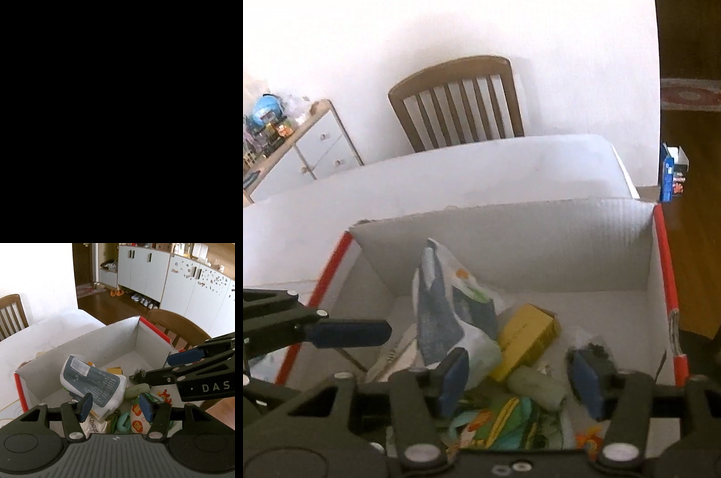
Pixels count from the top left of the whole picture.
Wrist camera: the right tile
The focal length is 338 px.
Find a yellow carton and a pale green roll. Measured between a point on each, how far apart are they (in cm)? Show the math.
Yellow carton: at (528, 335), depth ≈ 27.1 cm
Pale green roll: at (537, 387), depth ≈ 23.3 cm
Gap in the image plane ≈ 3.2 cm
Depth gap = 27.1 − 23.3 = 3.8 cm
Total distance = √(gap in the image plane² + depth gap²) = √(3.2² + 3.8²) = 5.0 cm
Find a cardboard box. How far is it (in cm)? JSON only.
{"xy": [503, 241], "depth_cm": 28.5}
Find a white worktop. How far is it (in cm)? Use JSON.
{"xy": [440, 169], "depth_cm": 53.0}
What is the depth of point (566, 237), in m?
0.271
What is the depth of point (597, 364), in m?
0.114
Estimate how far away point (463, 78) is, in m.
0.989
